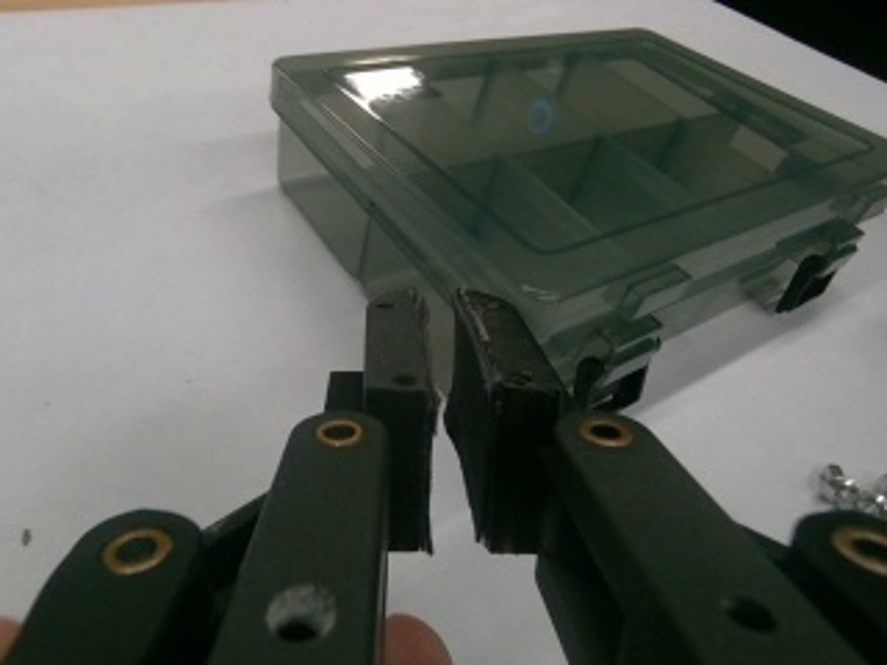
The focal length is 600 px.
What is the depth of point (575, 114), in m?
0.228
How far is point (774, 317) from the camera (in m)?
0.227
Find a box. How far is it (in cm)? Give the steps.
Position in the image: (564, 167)
Edge pixels: (275, 62), (803, 301)
Size in the image = √((803 - 275)² + (301 - 62)²) = 580 px
Real size ≈ 20.9 cm
Depth = focal length · real size / size in the image = 600 · 20.9 / 580 = 21.6 cm
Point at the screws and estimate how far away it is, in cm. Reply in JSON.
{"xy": [868, 491], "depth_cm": 17.7}
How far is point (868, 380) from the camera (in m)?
0.212
